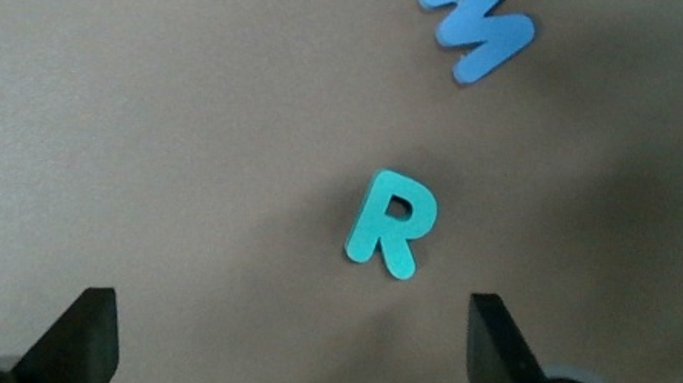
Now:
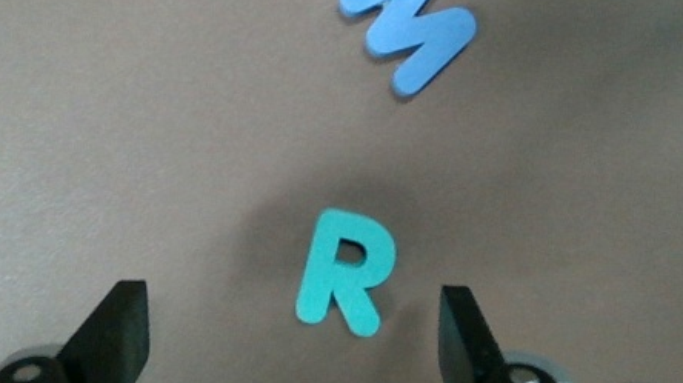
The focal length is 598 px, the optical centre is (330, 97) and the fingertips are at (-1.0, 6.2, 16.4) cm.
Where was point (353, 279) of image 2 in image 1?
[398, 230]
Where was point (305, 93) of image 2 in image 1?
[378, 68]
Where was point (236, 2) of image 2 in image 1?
out of view
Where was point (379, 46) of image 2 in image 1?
[447, 38]
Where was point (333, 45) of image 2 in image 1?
[408, 31]
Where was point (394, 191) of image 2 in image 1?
[443, 162]
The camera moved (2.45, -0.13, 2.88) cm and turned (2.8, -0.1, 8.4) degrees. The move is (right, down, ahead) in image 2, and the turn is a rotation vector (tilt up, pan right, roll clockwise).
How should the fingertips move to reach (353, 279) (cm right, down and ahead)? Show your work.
Match in image 1: (398, 230)
Lens distortion: small
With the camera's turn undone = (398, 230) rotated by (-2.8, 0.1, -8.4) degrees = (421, 249)
Disparity in x = 421 - 353 = 68 px
Pixels from centre = 421 - 330 = 91 px
Depth = (focal length * move right - pixels from centre * move ahead) / disparity = (598 * 2.45 - 91 * 2.88) / 68 = (1465.1 - 262.08) / 68 = 1203.02 / 68 = 17.7 cm
Right of the camera = (x - centre x) * depth / focal length = (353 - 330) * 17.7 / 598 = 0.7 cm
Down from the camera = (y - centre y) * depth / focal length = (279 - 97) * 17.7 / 598 = 5.4 cm
Offset = (right, down, depth) - fingertips = (0.7, 5.4, 17.7) - (-1.0, 6.2, 16.4) = (1.7, -0.8, 1.3) cm
Is that point where the fingertips would close? maybe
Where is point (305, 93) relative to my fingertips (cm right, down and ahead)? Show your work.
Match in image 1: (378, 68)
Lens distortion: small
With the camera's turn undone = (378, 68) rotated by (-2.8, 0.1, -8.4) degrees = (376, 90)
Disparity in x = 376 - 305 = 71 px
Pixels from centre = 376 - 330 = 46 px
Depth = (focal length * move right - pixels from centre * move ahead) / disparity = (598 * 2.45 - 46 * 2.88) / 71 = (1465.1 - 132.48) / 71 = 1332.62 / 71 = 18.8 cm
Right of the camera = (x - centre x) * depth / focal length = (305 - 330) * 18.8 / 598 = -0.8 cm
Down from the camera = (y - centre y) * depth / focal length = (93 - 97) * 18.8 / 598 = -0.1 cm
Offset = (right, down, depth) - fingertips = (-0.8, -0.1, 18.8) - (-1.0, 6.2, 16.4) = (0.2, -6.3, 2.4) cm
Is that point where the fingertips would close? no
